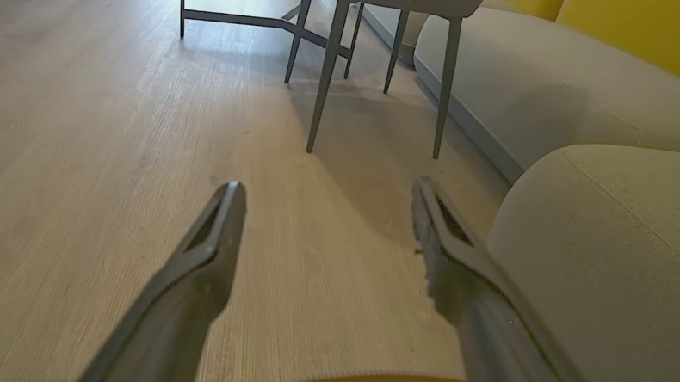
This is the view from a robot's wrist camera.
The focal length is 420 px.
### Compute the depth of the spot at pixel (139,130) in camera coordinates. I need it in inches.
43.4 inches.

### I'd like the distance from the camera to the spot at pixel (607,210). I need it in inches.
21.6 inches.

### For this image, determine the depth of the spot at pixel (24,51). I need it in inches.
54.0 inches.

